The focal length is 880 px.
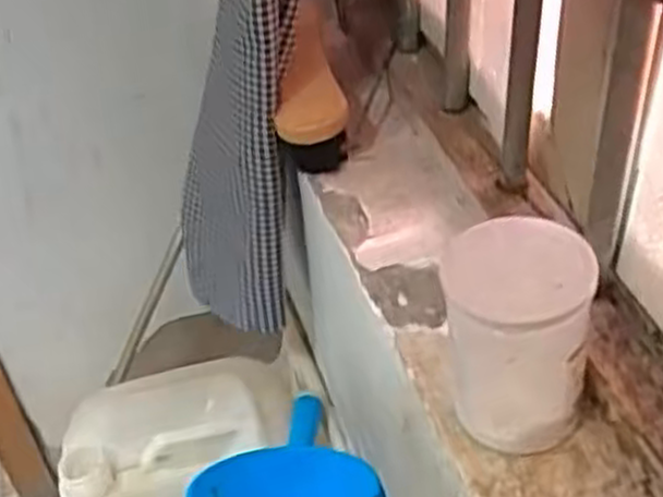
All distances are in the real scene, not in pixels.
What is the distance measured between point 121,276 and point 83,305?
0.306 feet

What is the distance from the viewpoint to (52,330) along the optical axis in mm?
1344

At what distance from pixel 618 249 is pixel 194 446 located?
62.1 cm

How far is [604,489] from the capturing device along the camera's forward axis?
21.82 inches

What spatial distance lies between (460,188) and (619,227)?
8.11 inches

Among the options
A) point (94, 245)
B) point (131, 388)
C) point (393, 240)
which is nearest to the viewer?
point (393, 240)

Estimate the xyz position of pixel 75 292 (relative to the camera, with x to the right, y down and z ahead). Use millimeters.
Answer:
(-391, 68, 1325)

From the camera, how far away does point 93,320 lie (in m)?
1.326

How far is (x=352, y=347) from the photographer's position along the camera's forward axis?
38.24 inches

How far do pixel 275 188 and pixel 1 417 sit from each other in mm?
706

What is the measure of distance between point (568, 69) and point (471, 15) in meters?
0.146

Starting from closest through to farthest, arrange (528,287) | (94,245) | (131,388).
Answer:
(528,287), (131,388), (94,245)

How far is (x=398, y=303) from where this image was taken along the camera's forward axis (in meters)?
0.704

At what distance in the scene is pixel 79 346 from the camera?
4.379 feet

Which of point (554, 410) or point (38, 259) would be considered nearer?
point (554, 410)

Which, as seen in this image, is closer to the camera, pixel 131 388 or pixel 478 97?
pixel 478 97

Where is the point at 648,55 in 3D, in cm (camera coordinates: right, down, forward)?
(18.1, -11.1, 51.2)

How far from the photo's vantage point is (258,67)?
852mm

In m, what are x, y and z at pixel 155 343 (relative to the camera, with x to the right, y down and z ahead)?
(-0.264, 0.143, 1.304)

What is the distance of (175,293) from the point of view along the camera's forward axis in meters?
1.261

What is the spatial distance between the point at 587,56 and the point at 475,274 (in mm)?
228

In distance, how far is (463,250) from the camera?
54.5 cm
